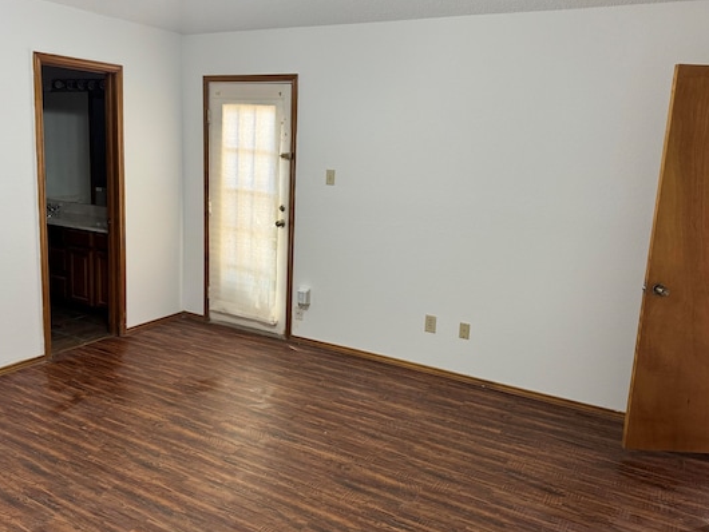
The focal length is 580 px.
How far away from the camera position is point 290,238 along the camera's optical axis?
176 inches

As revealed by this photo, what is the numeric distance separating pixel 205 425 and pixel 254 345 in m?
1.32

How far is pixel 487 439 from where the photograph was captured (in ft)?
10.6

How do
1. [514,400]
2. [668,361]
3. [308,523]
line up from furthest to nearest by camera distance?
[514,400] → [668,361] → [308,523]

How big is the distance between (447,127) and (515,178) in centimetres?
55

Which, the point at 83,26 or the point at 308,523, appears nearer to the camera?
the point at 308,523

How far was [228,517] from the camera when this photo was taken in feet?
8.02

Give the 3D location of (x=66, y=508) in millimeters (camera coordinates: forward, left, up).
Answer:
(2437, 1220, -1026)

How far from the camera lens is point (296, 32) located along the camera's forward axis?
4.16 metres

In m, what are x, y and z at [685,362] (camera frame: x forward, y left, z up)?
(3.11, -1.72, -0.50)

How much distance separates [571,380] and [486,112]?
1757mm

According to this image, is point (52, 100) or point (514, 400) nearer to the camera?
point (514, 400)

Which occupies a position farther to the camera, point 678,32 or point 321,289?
point 321,289

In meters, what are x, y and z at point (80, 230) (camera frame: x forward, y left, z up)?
(4.68, 2.25, 0.29)

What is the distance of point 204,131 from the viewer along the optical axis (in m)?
4.70

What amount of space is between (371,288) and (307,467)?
1652 mm

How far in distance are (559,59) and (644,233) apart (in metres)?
1.12

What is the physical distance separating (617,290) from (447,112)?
4.96 ft

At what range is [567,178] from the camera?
3.51 m

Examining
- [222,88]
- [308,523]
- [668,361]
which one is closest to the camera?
[308,523]

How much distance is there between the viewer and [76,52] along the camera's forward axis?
3.83 metres

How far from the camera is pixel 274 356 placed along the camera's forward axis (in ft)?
14.1

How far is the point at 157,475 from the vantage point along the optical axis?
8.90 ft
